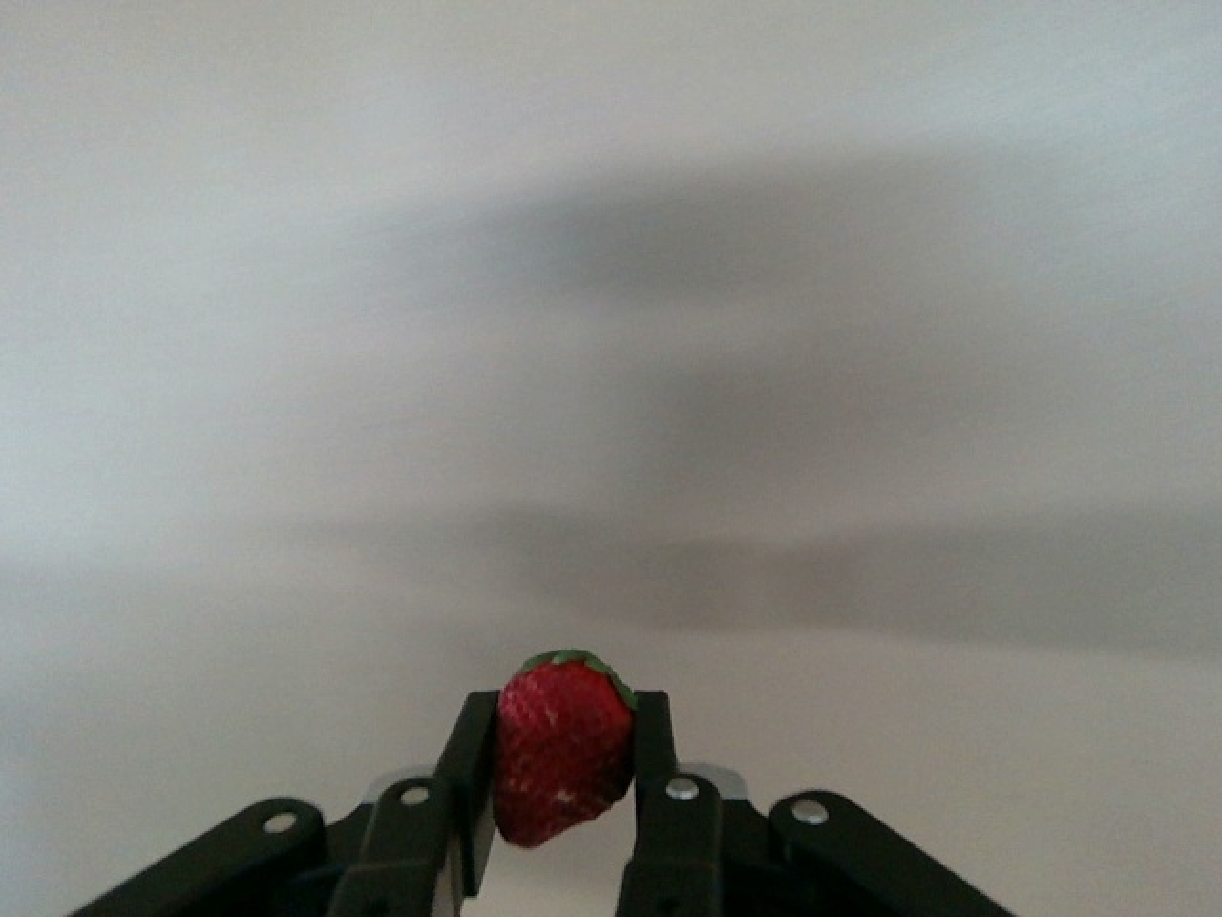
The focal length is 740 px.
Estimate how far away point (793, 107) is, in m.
0.178
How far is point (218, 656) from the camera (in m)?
0.334
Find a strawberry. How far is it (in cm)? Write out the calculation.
Pixel: (566, 707)
Edges: (561, 829), (566, 649)
Apparent span = √((566 − 561)² + (829 − 649)²) = 180 px
True span ≈ 3.4 cm
Depth = focal length × true span / apparent span = 740 × 3.4 / 180 = 14.0 cm
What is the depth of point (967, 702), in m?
0.214
